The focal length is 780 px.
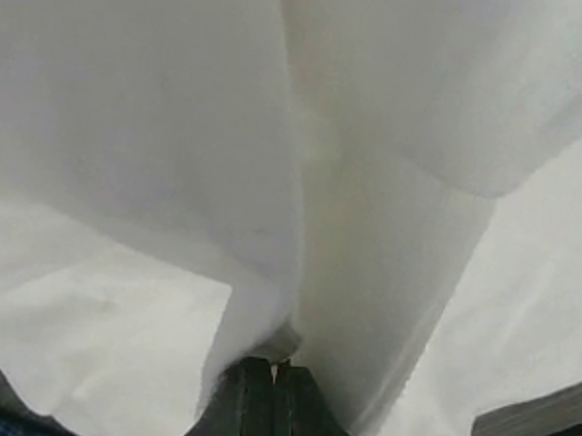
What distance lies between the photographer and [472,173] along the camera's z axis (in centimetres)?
15.1

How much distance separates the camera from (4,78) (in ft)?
0.460

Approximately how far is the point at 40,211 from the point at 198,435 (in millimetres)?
93

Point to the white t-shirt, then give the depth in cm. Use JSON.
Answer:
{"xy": [307, 94], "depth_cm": 14.0}

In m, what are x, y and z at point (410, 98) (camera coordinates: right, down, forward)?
(0.021, -0.021, 0.138)

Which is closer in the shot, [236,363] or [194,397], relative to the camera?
[236,363]

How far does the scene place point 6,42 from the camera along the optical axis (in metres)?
0.135

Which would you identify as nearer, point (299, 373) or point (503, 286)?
point (299, 373)

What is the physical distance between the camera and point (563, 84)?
13.4 cm

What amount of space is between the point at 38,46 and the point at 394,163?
67mm

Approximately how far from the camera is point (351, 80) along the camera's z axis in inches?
5.38

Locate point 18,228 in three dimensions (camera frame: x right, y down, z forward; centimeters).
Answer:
(-6.2, 0.3, 17.8)

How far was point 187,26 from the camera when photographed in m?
0.131

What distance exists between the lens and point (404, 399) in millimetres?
234

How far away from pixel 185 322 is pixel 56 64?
97 mm

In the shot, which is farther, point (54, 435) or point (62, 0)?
point (54, 435)

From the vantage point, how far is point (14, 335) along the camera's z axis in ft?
0.752

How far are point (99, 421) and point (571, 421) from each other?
0.519 ft
